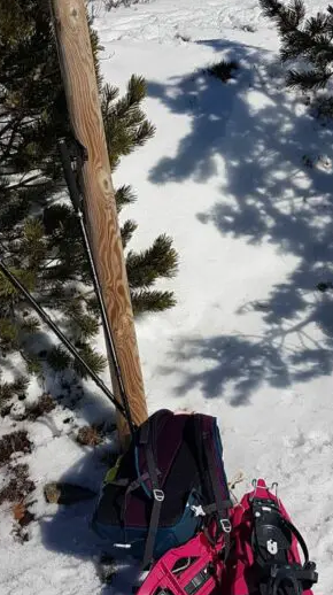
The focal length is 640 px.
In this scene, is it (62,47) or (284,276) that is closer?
(62,47)

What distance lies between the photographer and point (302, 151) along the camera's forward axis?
18.6 feet

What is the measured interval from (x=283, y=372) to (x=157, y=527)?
1.65 meters

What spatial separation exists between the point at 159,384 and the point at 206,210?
1660mm

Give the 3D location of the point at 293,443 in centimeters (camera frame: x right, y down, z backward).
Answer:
(75, 86, -389)

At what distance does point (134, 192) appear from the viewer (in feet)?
17.5

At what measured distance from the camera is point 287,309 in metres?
4.81

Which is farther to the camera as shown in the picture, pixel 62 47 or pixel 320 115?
pixel 320 115

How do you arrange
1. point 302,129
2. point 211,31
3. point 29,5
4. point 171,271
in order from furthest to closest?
point 211,31 > point 302,129 > point 171,271 > point 29,5

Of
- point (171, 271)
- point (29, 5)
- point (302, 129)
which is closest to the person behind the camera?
point (29, 5)

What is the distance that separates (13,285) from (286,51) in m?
2.29

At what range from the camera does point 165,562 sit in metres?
2.93

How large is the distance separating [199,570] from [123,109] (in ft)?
8.47

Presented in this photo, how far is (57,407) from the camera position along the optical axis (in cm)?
439

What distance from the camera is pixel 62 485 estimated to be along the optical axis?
3873 mm

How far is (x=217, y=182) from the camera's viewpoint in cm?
553

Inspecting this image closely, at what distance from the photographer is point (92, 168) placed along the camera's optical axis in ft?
10.7

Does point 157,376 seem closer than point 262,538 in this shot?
No

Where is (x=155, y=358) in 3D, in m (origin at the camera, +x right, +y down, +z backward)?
(-0.08, 0.43, -4.65)

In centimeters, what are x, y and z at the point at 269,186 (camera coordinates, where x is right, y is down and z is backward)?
(90, -98, -554)

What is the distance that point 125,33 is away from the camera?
7251 millimetres

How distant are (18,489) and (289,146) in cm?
366

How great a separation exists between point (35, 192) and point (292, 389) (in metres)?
2.08
